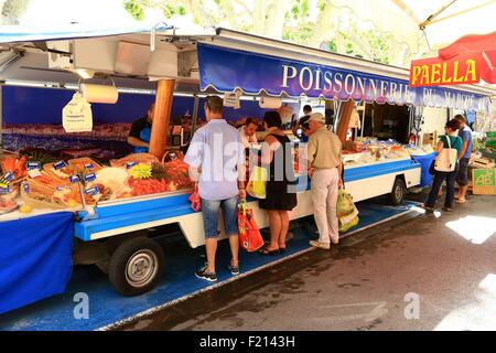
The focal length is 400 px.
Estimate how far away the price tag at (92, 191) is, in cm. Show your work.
Endpoints: (85, 192), (99, 190)
Actual size ~ 14.5 cm
Apparent size = sqrt((99 - 85)**2 + (192 - 190)**2) = 14 px
Depth = focal length * actual size / apparent size = 400 * 14.5 / 14 = 414.3 cm
